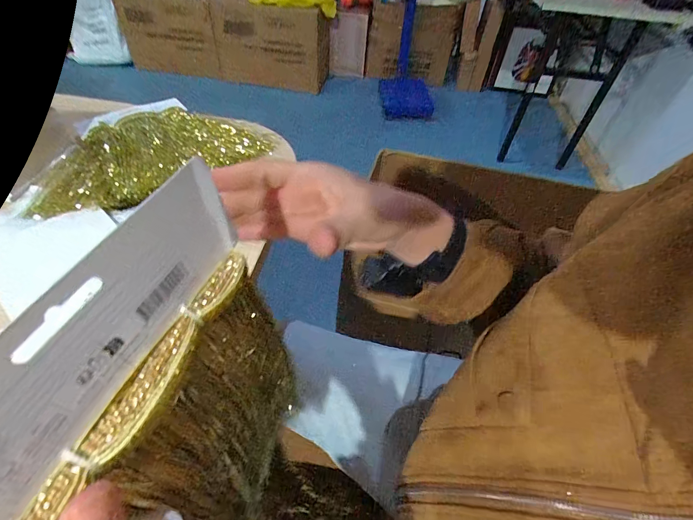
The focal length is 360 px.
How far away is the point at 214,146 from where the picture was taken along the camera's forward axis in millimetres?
546

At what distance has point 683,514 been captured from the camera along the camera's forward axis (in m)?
0.187

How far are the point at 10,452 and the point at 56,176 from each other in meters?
0.500

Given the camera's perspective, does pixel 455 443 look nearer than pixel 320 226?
No

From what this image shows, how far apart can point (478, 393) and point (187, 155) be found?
486mm

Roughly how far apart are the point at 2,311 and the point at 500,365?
18.65 inches

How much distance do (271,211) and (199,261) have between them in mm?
106

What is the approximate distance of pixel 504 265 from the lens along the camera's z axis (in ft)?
1.123

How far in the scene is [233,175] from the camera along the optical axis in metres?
0.240

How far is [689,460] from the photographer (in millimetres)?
191

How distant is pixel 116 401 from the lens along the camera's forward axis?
0.147 metres

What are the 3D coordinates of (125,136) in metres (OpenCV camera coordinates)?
(-0.324, -0.181, 0.523)

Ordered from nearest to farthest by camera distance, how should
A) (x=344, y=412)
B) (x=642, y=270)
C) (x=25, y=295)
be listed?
1. (x=642, y=270)
2. (x=25, y=295)
3. (x=344, y=412)

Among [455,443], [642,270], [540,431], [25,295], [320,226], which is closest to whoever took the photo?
[320,226]

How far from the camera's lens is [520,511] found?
0.773 feet

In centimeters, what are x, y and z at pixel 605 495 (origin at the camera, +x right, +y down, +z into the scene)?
(15.5, 14.1, 21.5)

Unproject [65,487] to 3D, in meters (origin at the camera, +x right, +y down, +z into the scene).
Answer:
(-0.101, 0.082, 0.128)

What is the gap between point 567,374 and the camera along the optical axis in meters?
0.246

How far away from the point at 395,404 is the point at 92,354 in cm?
42.7

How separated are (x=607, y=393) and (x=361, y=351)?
1.164 ft

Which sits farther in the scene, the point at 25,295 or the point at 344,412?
the point at 344,412

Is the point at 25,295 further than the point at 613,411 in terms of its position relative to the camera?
Yes

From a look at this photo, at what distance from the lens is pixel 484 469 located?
0.267 metres
